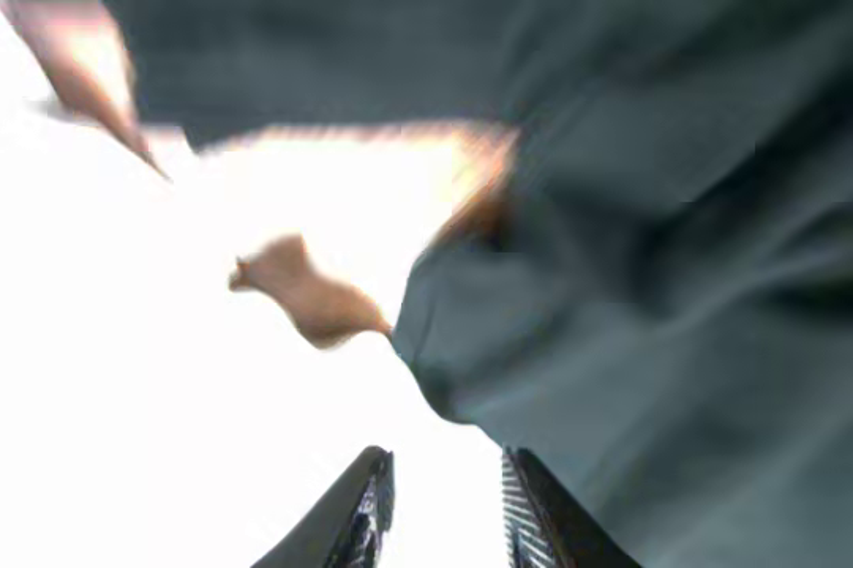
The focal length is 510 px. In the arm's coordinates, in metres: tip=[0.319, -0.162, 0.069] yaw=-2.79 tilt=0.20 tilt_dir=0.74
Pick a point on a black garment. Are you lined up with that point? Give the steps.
Black garment: pixel (692, 338)
Spot straight below the gripper: (492, 279)
Gap right in the image ≈ 0.059 m
Gap up in the image ≈ -0.007 m
Image right, in the arm's axes = (cos(yaw), sin(yaw)) = (cos(-2.79), sin(-2.79)) = (-0.939, -0.344)
Image up, in the arm's axes = (-sin(yaw), cos(yaw)) = (0.344, -0.939)
Move = gap right * image right + gap up * image up = 0.059 * (-0.939, -0.344) + (-0.007) * (0.344, -0.939) = (-0.058, -0.014) m
Goal = tip + move = (0.319, -0.162) + (-0.058, -0.014) = (0.261, -0.176) m
Length of the move = sqrt((-0.058)^2 + (-0.014)^2) = 0.060 m
Lined up (within 0.02 m)? 0.060 >= 0.02, so no
